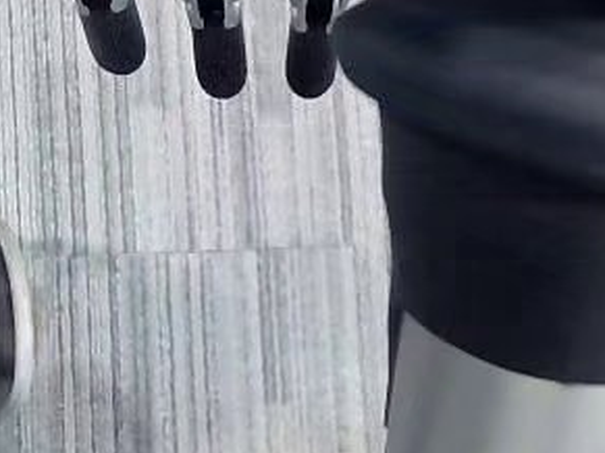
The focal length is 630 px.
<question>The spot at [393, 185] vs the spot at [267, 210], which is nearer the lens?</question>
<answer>The spot at [393, 185] is nearer.</answer>
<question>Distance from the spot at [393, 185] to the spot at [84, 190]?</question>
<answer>My estimate is 0.415 metres.</answer>
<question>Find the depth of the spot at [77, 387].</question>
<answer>Roughly 0.451 metres from the viewpoint.</answer>
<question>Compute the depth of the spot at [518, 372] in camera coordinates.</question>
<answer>I'd estimate 0.073 metres.</answer>
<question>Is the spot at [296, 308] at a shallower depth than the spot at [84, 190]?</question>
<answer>nope</answer>
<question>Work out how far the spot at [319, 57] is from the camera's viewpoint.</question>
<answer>The camera is 0.150 metres from the spot at [319, 57].</answer>
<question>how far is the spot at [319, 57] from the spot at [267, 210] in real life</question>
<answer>~0.371 metres</answer>
